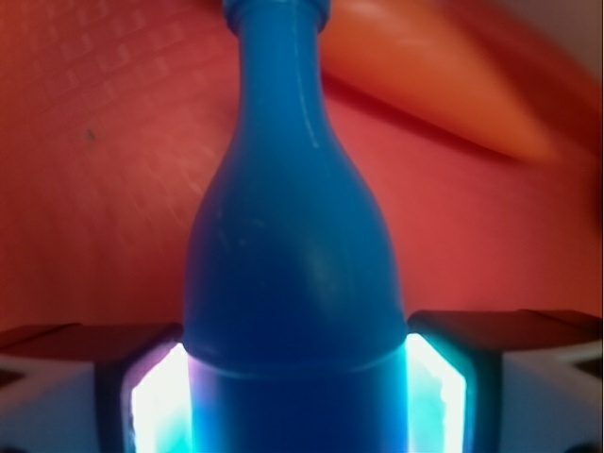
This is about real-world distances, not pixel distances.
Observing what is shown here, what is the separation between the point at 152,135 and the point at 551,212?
0.512ft

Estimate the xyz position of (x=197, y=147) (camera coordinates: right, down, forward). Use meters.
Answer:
(-0.028, -0.027, 0.098)

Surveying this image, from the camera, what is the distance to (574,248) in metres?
0.125

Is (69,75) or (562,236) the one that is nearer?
(69,75)

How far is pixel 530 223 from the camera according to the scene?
12.0 cm

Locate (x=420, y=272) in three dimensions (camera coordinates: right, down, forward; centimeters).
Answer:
(4.9, 1.5, 11.3)

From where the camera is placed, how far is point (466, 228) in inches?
4.55

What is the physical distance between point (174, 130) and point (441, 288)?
0.357 ft

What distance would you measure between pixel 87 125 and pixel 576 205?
19.1 centimetres

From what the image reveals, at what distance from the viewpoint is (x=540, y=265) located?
122 millimetres

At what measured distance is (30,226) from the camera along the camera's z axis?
0.301 ft

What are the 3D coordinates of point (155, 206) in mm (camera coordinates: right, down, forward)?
(-42, -8, 97)

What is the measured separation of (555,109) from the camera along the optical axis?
11.7 cm

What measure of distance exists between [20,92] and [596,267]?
0.237 metres

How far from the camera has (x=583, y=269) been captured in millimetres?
126

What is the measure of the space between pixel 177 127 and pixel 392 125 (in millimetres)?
72

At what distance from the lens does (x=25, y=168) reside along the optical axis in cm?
9.1

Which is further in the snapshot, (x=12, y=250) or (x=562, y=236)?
(x=562, y=236)

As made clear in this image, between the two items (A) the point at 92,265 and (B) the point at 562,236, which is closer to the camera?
(A) the point at 92,265

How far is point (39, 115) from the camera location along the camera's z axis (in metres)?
0.090
